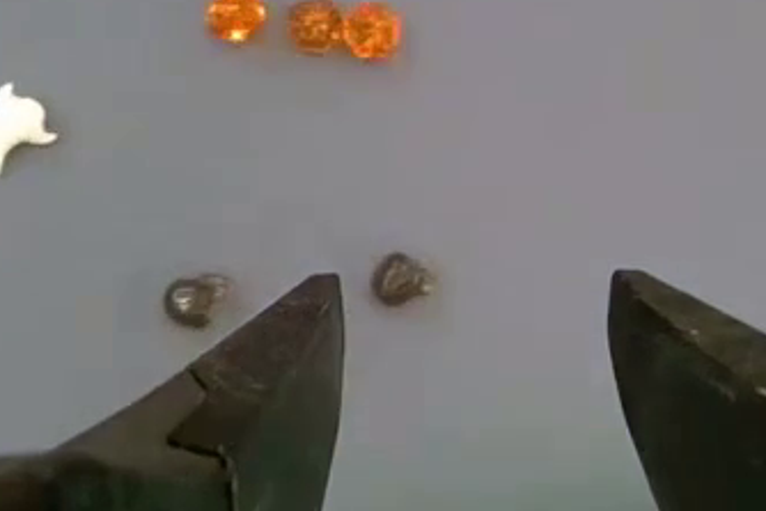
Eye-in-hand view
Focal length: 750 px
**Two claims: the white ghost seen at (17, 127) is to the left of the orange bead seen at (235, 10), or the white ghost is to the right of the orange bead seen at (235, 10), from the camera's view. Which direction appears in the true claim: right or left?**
Left.

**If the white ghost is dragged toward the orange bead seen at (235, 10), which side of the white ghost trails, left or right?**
Left.

